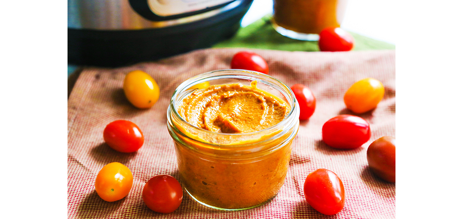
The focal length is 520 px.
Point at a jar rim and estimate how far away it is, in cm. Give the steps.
Position in the image: (236, 75)
Endpoints: (171, 96), (296, 101)
Apparent size = sqrt((296 - 171)^2 + (101 - 96)^2) = 125 px
Actual size: about 7.8 cm
Distance = focal length * actual size / apparent size = 520 * 7.8 / 125 = 32.4 cm
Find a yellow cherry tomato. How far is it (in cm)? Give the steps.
Position in the image: (364, 95)
Endpoints: (345, 106), (382, 84)
Apparent size = sqrt((382 - 345)^2 + (106 - 84)^2) = 43 px
Actual size: about 3.0 cm
Distance = focal length * actual size / apparent size = 520 * 3.0 / 43 = 36.3 cm
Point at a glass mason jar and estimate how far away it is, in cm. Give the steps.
Position in the image: (232, 153)
Endpoints: (224, 209), (243, 71)
Apparent size = sqrt((243 - 224)^2 + (209 - 71)^2) = 139 px
Actual size: about 7.8 cm
Distance = focal length * actual size / apparent size = 520 * 7.8 / 139 = 29.2 cm
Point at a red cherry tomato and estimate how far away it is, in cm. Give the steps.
Position in the image: (345, 131)
Endpoints: (321, 133), (370, 131)
Apparent size = sqrt((370 - 321)^2 + (133 - 131)^2) = 49 px
Actual size: about 3.2 cm
Distance = focal length * actual size / apparent size = 520 * 3.2 / 49 = 34.0 cm
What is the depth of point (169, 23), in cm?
40.1
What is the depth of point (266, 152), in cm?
28.6
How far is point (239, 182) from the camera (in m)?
0.291
